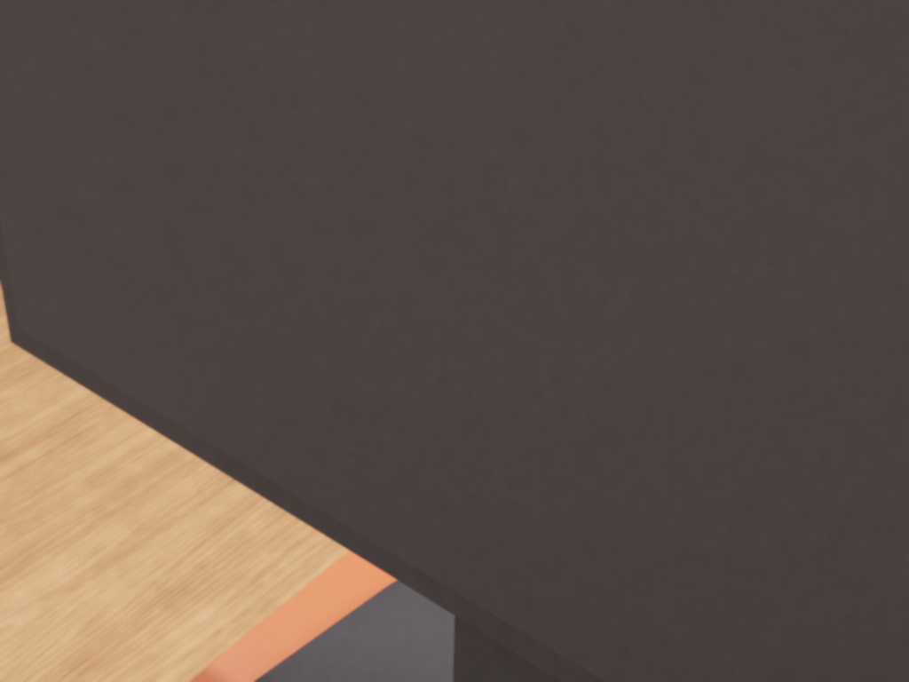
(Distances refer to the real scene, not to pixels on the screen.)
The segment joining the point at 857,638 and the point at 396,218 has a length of 17.1 cm.
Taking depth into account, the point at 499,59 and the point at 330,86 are 6.7 cm apart.
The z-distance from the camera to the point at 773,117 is 30.6 cm.
